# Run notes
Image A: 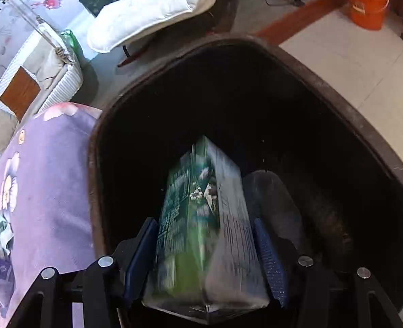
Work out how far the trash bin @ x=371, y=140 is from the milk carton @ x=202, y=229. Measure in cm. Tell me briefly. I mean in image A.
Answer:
Measured in 3D, the distance from the trash bin @ x=371, y=140 to the milk carton @ x=202, y=229 is 10.8 cm.
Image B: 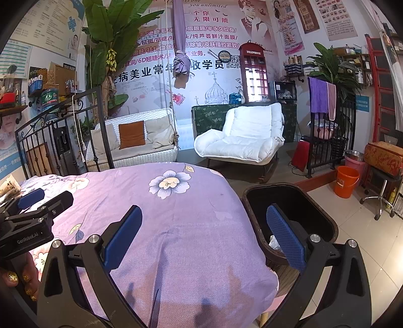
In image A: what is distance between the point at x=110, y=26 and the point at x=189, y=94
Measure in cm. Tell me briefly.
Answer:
distance from the point at x=110, y=26 to the point at x=189, y=94 is roughly 104.0 cm
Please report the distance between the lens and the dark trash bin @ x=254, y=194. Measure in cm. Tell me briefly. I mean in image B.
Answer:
Seen from the camera, the dark trash bin @ x=254, y=194 lies at a depth of 48.0 cm.
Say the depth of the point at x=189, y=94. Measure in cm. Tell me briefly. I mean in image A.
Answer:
From the lens, the point at x=189, y=94 is about 23.9 cm away.
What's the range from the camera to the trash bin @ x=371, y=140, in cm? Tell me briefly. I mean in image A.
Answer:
From the lens, the trash bin @ x=371, y=140 is about 9.2 cm away.
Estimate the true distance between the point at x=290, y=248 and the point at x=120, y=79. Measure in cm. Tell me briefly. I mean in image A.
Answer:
The real-world distance between the point at x=290, y=248 and the point at x=120, y=79 is approximately 141.4 cm.
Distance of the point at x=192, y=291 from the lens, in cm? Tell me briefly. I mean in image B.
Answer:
The z-distance from the camera to the point at x=192, y=291 is 15.5 cm.
